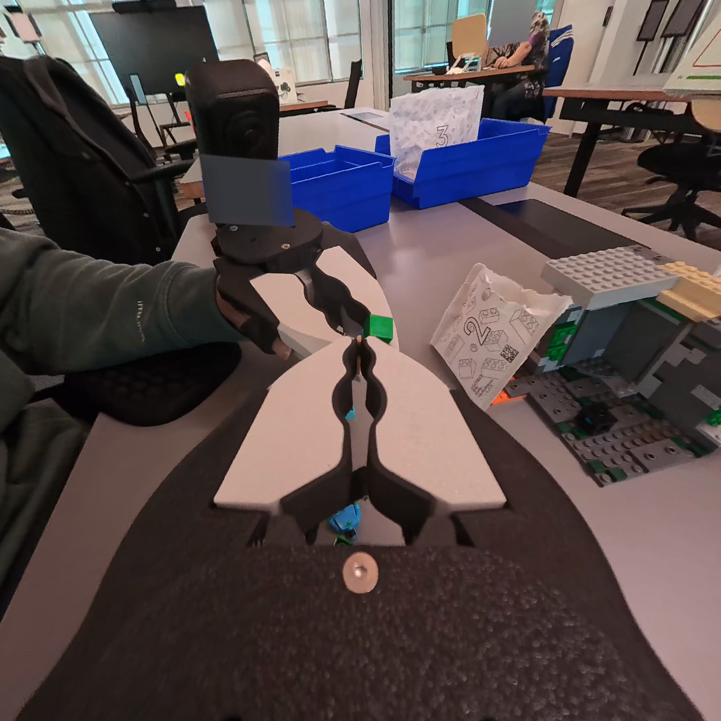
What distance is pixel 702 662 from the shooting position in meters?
0.14

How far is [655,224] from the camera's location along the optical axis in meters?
2.00

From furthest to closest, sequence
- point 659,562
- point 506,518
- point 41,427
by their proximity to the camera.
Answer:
point 41,427 → point 659,562 → point 506,518

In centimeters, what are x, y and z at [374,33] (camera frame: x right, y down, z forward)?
(23.8, -538.7, 497.9)

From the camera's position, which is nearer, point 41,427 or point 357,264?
point 357,264

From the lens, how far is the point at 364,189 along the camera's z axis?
50.0cm

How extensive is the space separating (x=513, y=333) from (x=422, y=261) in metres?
0.26

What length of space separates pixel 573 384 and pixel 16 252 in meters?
0.50

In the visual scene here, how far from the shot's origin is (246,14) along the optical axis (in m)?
4.67

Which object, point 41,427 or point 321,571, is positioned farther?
point 41,427

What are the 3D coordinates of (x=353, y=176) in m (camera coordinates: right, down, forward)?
(-0.011, -0.289, 0.475)

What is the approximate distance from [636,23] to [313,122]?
4736 mm

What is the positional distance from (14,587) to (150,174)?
1146 mm

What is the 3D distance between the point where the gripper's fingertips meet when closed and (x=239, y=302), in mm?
83

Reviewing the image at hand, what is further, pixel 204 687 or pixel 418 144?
pixel 418 144

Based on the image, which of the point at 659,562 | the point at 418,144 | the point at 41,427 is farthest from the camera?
the point at 418,144

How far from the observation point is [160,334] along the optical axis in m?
0.28

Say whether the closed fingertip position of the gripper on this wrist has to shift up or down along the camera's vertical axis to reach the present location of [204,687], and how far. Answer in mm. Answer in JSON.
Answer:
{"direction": "down", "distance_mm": 50}

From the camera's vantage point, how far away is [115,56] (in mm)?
3719

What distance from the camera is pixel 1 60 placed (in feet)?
2.68

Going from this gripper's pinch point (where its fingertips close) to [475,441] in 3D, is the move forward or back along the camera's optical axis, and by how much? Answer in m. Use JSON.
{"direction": "back", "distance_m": 0.066}

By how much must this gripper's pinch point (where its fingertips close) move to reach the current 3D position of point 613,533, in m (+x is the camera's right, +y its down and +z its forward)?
(0.151, 0.112, 0.037)

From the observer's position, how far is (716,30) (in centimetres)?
25.3

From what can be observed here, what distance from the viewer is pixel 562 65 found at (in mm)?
2889

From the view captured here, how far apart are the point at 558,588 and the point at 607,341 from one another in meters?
0.28

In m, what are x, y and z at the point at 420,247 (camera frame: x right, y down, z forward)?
(0.095, -0.180, 0.482)

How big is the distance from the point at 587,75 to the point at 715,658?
19.497 feet
